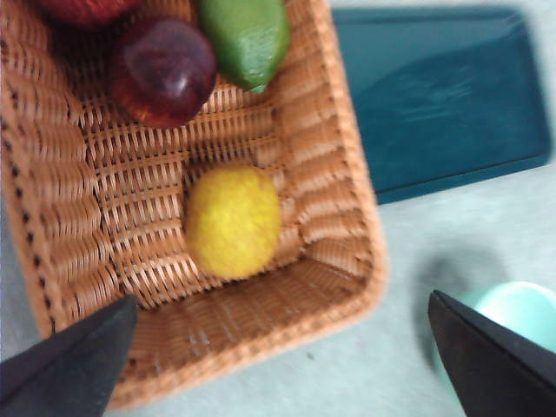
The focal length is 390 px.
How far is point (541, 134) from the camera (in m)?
0.394
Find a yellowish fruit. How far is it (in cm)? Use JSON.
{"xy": [232, 221], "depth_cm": 23.0}
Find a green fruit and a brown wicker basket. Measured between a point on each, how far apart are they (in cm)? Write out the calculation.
Green fruit: at (247, 35), depth ≈ 23.6 cm
Brown wicker basket: at (343, 164), depth ≈ 25.4 cm
Offset in the image plane ≈ 9.6 cm
Depth offset = 25.4 - 23.6 = 1.8 cm
Distance = sqrt(offset in the image plane^2 + depth offset^2) = sqrt(9.6^2 + 1.8^2) = 9.8 cm
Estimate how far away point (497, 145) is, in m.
0.375
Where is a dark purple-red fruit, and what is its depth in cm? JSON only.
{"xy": [162, 69], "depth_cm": 21.1}
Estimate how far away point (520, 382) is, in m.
0.081
